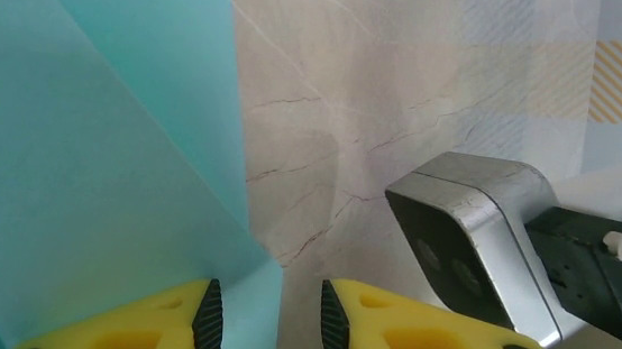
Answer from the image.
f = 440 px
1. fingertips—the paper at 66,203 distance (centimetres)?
4.6
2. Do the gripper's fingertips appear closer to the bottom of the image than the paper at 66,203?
yes
